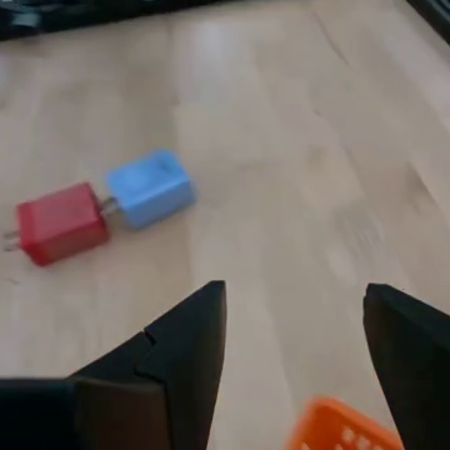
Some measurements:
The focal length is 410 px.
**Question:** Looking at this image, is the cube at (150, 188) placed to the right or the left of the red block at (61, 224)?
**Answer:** Right.

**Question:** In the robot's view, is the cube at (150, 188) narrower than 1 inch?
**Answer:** No.

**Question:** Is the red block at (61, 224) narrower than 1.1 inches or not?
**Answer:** No.

